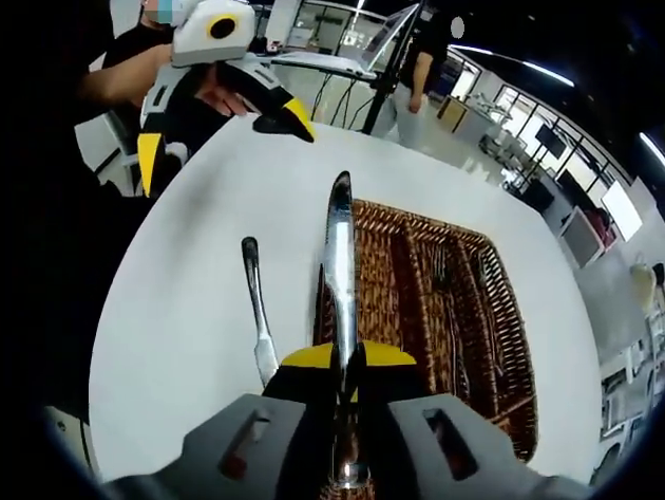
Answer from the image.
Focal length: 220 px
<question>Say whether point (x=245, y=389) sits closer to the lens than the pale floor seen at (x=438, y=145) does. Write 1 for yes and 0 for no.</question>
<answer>1</answer>
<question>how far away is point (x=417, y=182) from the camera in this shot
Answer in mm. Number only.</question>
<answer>428</answer>
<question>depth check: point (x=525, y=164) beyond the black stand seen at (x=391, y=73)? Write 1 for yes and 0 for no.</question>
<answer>1</answer>
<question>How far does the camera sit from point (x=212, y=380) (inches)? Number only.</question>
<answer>5.9</answer>
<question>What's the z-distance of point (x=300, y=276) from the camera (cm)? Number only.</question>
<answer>23.8</answer>
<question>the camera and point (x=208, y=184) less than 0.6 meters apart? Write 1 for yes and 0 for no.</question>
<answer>1</answer>
